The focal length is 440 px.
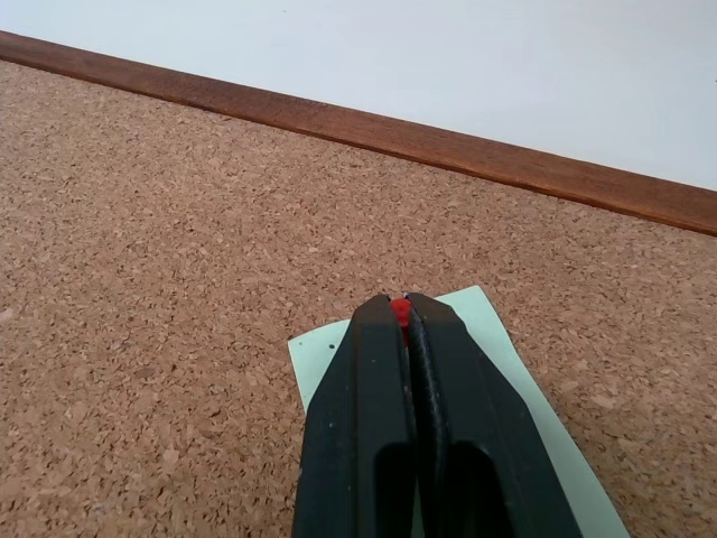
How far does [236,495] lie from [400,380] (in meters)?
0.04

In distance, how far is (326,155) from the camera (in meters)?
0.15

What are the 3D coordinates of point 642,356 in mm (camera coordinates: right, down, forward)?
(66, 20, 100)

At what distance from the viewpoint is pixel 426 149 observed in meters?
0.14

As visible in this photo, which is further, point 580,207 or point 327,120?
point 327,120

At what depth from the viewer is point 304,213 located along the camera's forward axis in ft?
0.43

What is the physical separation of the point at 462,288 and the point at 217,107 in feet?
0.38

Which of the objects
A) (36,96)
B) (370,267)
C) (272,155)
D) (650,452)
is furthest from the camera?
(36,96)

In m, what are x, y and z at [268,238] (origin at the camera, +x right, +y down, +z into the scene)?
(-0.024, -0.009, 0.124)

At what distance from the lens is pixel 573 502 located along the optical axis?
0.08 meters

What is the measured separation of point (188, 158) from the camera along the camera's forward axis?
148 millimetres

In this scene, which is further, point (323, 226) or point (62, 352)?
point (323, 226)

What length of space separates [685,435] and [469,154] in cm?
9.5

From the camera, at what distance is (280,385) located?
3.83 inches

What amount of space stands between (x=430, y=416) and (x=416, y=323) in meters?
0.02

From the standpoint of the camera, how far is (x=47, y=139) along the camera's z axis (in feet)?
0.51

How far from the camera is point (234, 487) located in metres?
0.09
